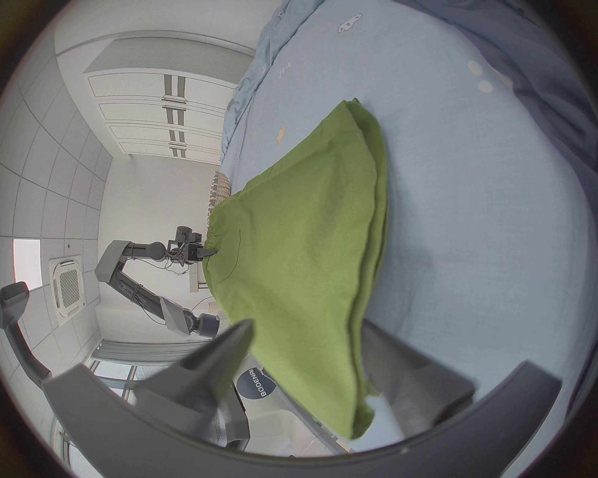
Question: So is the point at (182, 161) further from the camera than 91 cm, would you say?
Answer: yep

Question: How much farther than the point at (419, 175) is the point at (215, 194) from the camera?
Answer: 46.3 cm

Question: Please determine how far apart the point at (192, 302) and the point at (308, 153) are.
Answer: 394.4 cm

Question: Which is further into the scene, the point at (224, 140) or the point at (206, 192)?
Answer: the point at (206, 192)

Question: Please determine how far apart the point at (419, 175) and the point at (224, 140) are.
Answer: 128.8 cm

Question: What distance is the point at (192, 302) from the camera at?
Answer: 300.1 cm

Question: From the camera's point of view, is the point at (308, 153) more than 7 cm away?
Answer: yep

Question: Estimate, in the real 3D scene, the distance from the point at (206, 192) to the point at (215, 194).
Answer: 260.9 cm

